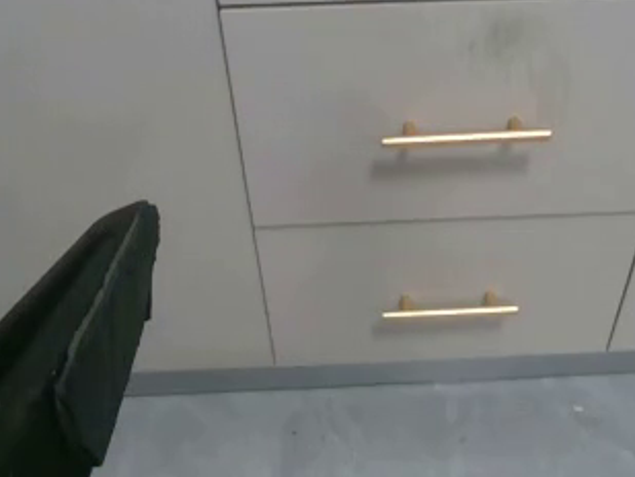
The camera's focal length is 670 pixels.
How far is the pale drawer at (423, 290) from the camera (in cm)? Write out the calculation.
Actual span ≈ 41.8 cm
Opposite edges: (268, 298), (626, 281)
Span in the image = sqrt((626 - 268)^2 + (298 - 281)^2) = 358 px
Distance = focal length * actual span / span in the image = 670 * 41.8 / 358 = 78.2 cm
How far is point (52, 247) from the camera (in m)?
0.72
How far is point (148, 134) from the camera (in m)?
0.63
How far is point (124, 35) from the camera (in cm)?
56.1
